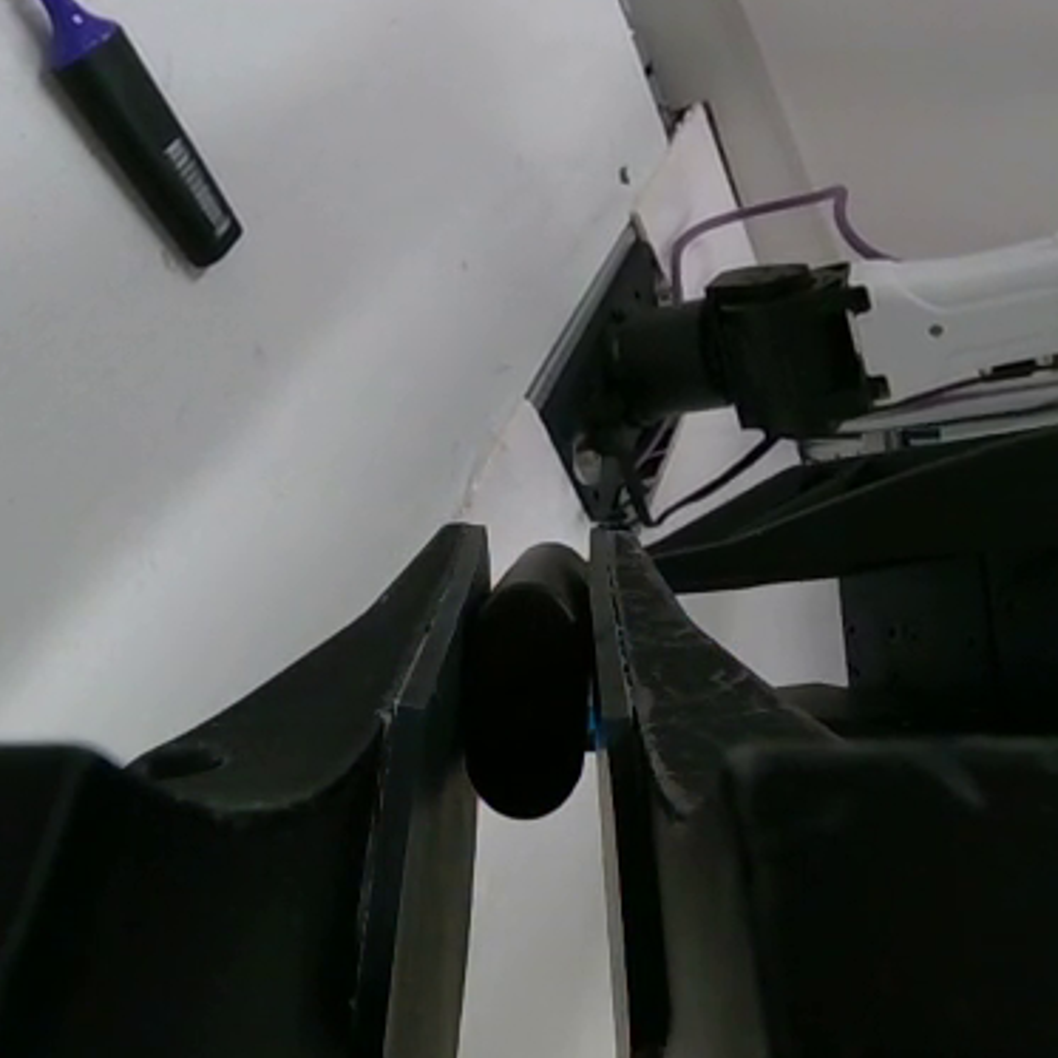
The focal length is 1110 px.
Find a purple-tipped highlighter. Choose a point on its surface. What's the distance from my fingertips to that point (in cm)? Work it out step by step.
Where the fingertips would meet: pixel (537, 548), depth: about 14.9 cm
Purple-tipped highlighter: pixel (97, 63), depth: about 31.6 cm
Ahead = object depth - fingertip depth = 31.6 - 14.9 = 16.7 cm
Right of the fingertips: about -13.3 cm
Down from the fingertips: about -12.1 cm
Straight-line distance = sqrt(ahead^2 + right^2 + down^2) = sqrt(16.7^2 + (-13.3)^2 + (-12.1)^2) = 24.5 cm
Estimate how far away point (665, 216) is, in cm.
74.5
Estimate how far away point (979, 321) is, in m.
0.521
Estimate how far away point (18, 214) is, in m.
0.304
